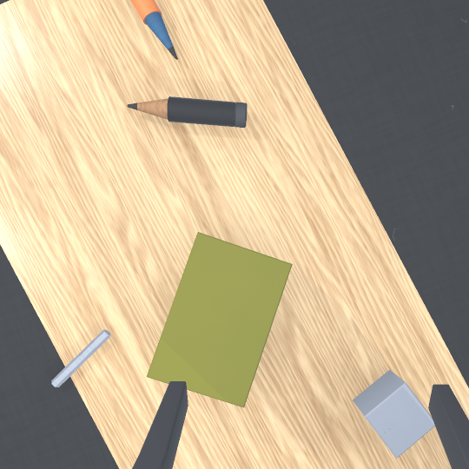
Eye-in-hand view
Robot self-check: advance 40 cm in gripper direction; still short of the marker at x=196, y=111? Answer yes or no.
no
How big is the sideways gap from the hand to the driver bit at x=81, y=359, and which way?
15.5 cm left
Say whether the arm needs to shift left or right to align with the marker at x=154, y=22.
left
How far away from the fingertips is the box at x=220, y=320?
around 16.5 cm
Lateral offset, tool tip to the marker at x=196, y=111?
7.1 cm left
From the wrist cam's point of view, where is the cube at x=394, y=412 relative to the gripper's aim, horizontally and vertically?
7.0 cm right, 14.3 cm down
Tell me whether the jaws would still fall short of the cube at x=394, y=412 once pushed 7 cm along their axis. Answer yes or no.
yes
